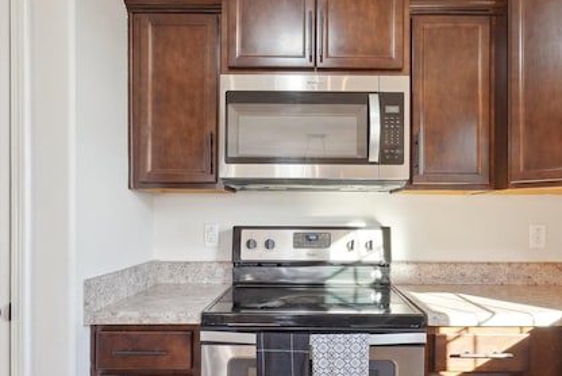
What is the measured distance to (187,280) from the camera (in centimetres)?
219

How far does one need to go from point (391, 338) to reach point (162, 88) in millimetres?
1381

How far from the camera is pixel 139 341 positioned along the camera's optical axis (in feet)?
5.13

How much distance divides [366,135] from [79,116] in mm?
1047

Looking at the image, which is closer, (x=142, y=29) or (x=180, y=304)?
(x=180, y=304)

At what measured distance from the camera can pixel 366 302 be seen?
1714 millimetres

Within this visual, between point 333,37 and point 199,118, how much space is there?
654mm

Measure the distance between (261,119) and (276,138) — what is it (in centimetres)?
10

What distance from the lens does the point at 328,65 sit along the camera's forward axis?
70.9 inches

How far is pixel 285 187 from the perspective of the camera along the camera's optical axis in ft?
6.52

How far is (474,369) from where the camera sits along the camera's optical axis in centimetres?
148

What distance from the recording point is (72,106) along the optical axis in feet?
5.01

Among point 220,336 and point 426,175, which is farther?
point 426,175

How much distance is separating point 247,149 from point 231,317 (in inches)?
26.2

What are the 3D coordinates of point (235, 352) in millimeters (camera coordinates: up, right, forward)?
(-580, -157, 1523)

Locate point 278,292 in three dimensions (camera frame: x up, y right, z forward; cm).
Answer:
(-47, -1, 194)

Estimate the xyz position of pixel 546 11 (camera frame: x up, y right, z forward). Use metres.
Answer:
(0.67, 1.01, 1.64)

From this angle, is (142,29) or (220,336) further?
(142,29)

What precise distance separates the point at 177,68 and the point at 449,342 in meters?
1.55

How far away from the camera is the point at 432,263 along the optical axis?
2.09m

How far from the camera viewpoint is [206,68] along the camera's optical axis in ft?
6.35
